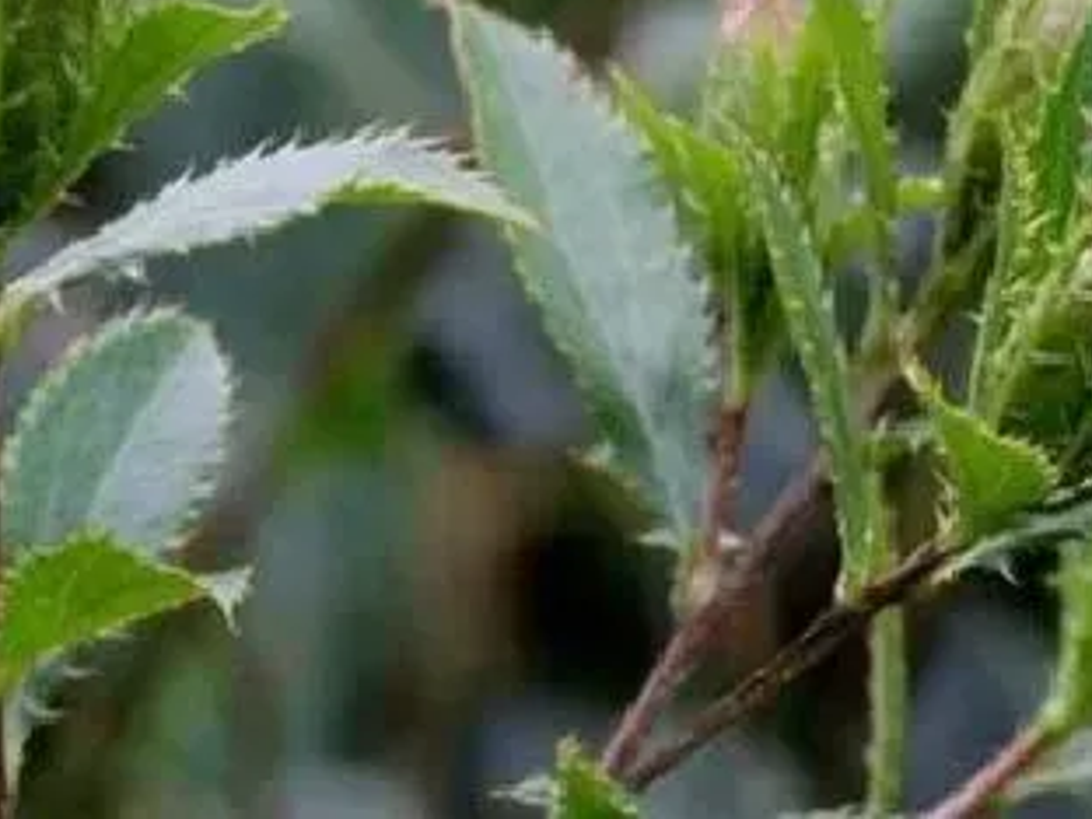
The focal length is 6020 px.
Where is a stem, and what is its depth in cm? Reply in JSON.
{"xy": [789, 663], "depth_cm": 33.7}
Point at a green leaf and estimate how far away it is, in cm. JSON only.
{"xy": [600, 253], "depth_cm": 38.4}
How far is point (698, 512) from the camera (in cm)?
37.2
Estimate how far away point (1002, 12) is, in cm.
34.9
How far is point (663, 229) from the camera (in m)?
0.38
